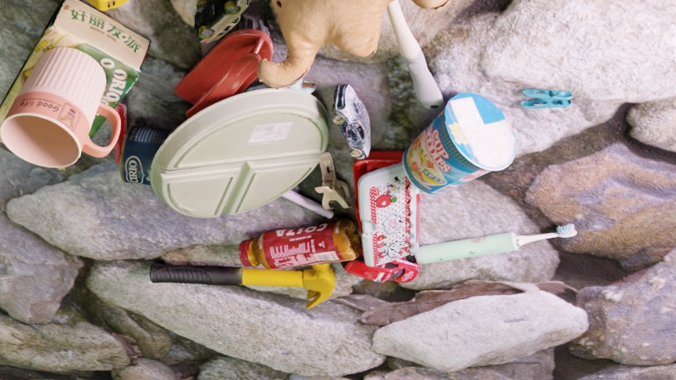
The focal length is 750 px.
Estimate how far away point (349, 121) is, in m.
0.880
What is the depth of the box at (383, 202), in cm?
99.9
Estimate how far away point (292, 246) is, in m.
1.060
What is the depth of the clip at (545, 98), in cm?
85.1
